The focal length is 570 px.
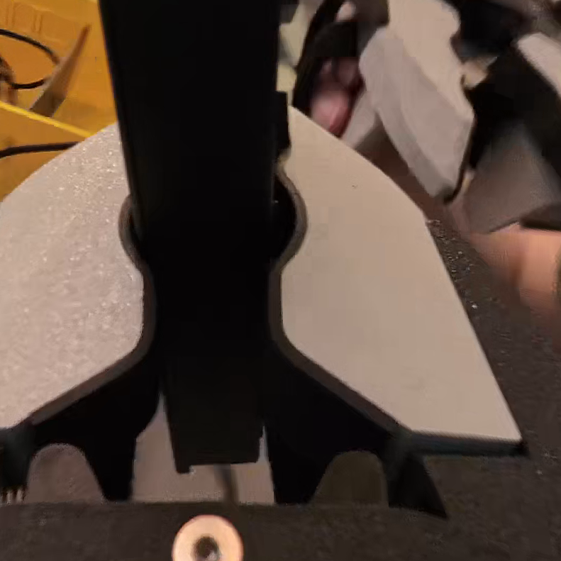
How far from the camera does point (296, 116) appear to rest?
0.389ft

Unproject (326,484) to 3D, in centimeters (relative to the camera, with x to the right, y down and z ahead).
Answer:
(0.4, 1.9, 6.5)

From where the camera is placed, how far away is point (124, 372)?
0.235 feet

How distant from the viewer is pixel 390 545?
0.190 ft

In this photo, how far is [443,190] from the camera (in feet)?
0.48

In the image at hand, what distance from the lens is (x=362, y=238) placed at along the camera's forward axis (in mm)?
92

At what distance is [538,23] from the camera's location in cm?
21.8

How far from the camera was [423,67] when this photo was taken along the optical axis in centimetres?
15.5

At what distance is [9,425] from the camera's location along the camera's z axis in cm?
6.5

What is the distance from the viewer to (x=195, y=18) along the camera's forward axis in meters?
0.06
